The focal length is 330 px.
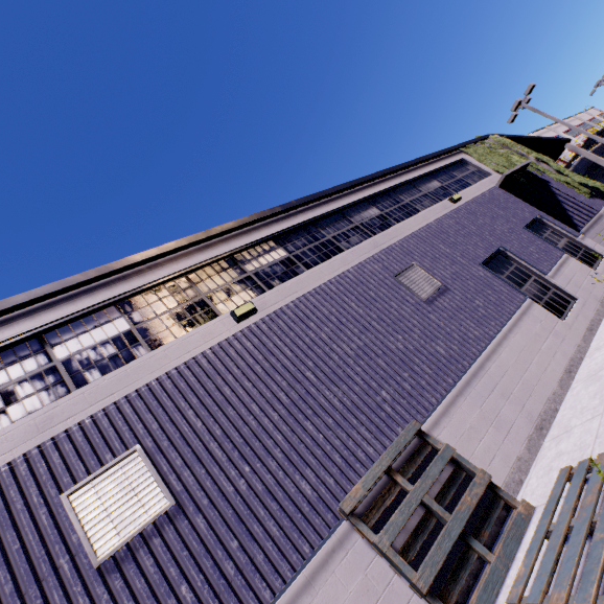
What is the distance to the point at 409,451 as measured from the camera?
213 inches

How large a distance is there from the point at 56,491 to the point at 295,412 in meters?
3.31

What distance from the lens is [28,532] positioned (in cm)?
402

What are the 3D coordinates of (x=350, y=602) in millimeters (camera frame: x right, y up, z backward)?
(606, -3722, -4040)

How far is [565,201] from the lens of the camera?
14074mm

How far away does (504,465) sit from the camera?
554cm

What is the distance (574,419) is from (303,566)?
16.8 feet

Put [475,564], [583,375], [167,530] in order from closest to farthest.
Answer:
[167,530], [475,564], [583,375]

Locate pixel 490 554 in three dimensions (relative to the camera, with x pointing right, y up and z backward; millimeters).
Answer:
(2430, -3247, -4151)

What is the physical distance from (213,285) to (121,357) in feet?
7.52

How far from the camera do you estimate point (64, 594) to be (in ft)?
12.2

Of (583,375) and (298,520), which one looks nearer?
(298,520)

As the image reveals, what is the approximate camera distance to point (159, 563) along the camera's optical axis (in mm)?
4007

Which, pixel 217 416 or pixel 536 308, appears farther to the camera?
pixel 536 308

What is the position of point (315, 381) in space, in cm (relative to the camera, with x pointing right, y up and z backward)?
(24, -144, -599)

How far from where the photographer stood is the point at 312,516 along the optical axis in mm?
4587

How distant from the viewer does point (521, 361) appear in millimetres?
7200

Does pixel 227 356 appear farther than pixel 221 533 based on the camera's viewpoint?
Yes

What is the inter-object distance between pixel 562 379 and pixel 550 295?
10.5 ft

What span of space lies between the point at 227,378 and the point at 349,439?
2283mm

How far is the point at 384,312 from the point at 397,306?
0.44 meters

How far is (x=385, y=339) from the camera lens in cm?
693

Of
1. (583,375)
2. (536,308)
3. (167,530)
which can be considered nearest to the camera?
(167,530)
